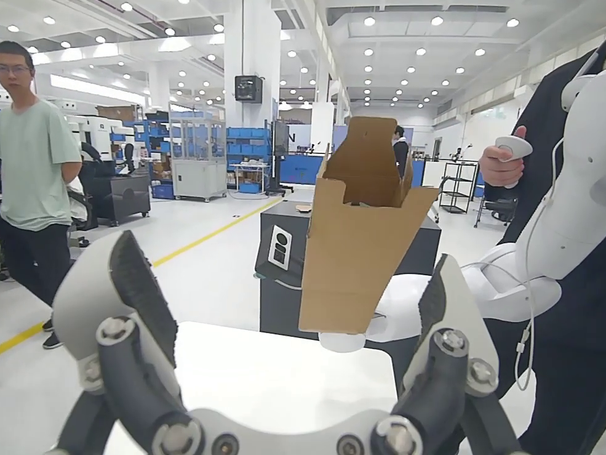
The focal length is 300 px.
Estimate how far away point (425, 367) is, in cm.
7.7
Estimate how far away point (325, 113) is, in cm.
680.2
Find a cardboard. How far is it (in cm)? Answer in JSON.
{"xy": [367, 215], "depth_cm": 21.2}
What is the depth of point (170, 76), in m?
6.750
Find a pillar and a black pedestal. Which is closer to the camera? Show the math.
Pillar: at (253, 28), depth: about 535.7 cm
Black pedestal: at (280, 303), depth: about 136.8 cm
Comparison: 136.8 < 535.7
Closer: black pedestal
